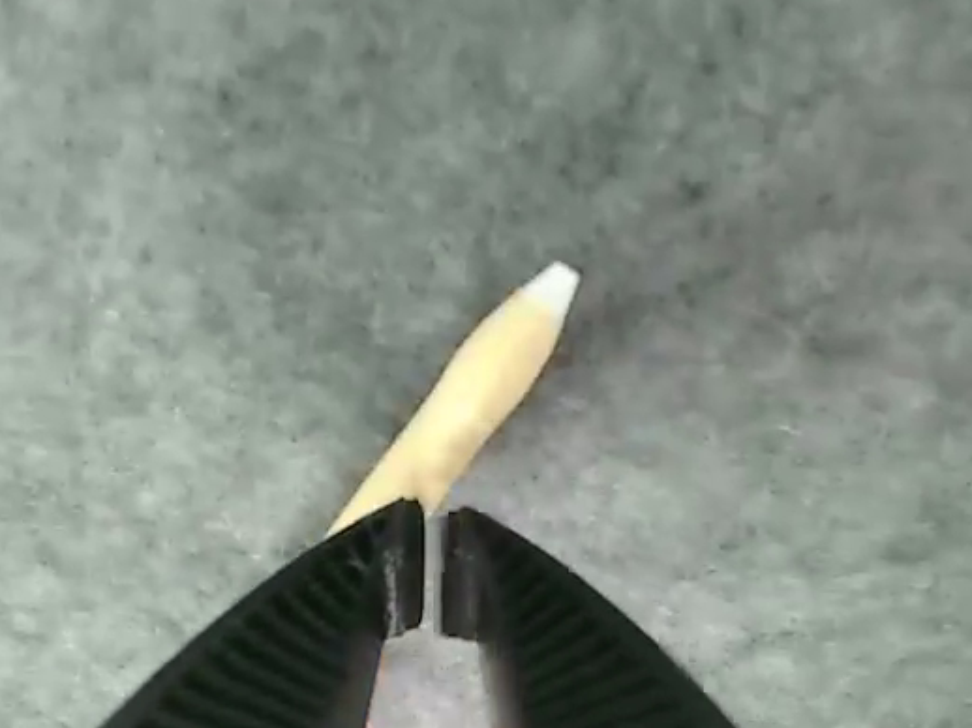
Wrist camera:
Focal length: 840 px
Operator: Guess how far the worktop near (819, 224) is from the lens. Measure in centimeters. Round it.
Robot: Estimated at 12 centimeters.
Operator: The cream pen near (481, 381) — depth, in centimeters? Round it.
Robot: Looks like 12 centimeters.
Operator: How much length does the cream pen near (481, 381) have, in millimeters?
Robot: Somewhere around 44 millimeters.
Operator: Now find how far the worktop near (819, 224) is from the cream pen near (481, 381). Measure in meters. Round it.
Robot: Straight line: 0.05 meters.
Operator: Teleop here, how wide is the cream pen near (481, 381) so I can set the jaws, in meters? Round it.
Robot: Close to 0.01 meters.
